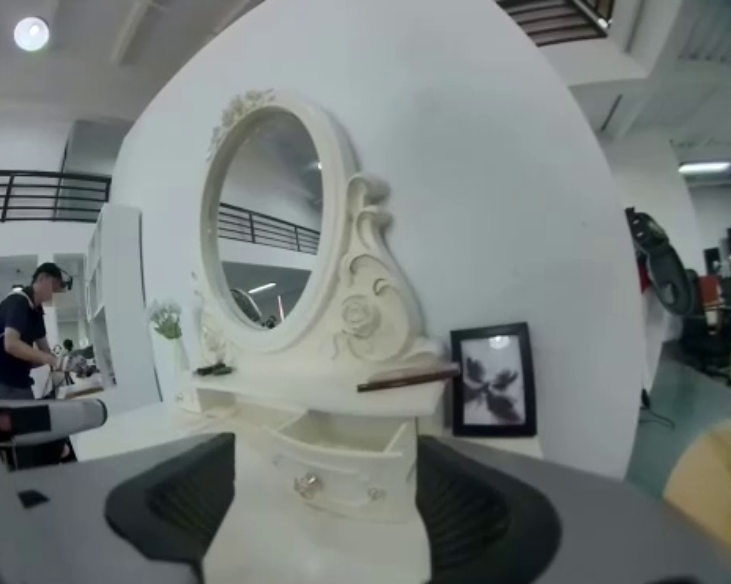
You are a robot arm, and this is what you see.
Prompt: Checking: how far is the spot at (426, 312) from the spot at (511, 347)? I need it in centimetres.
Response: 13.6 cm

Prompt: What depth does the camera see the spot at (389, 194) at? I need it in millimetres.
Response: 411 mm

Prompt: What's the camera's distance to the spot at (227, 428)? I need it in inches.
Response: 14.9 in

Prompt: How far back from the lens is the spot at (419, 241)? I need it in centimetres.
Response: 39.1 cm

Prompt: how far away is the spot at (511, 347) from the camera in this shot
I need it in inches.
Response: 12.2 in

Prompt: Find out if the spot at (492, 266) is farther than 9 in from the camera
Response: yes

